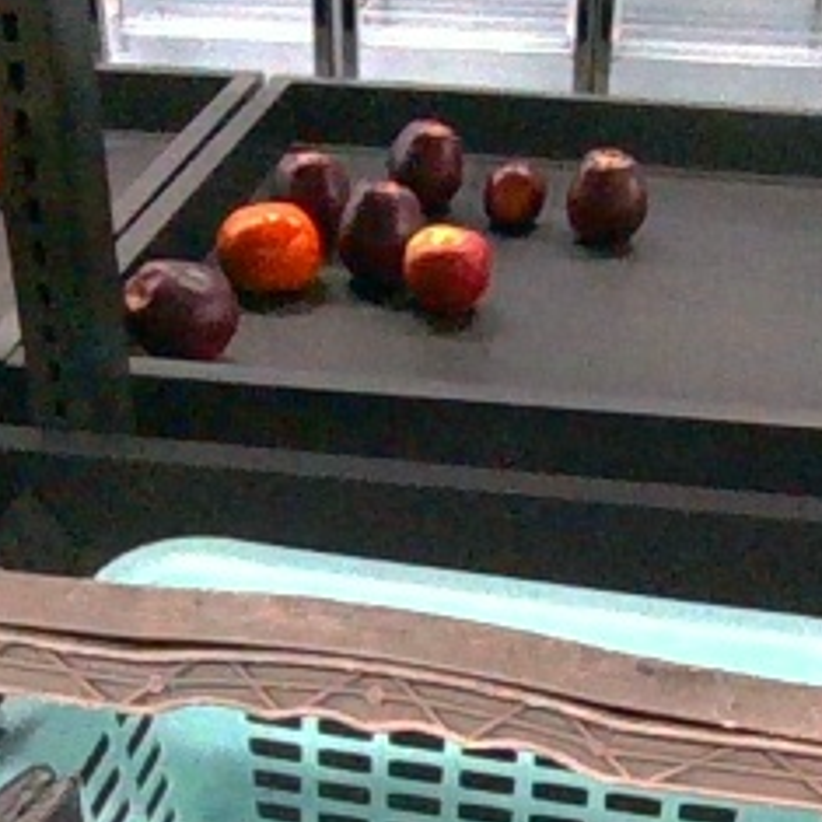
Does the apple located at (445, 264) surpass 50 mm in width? Yes
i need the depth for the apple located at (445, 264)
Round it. Approx. 47 in
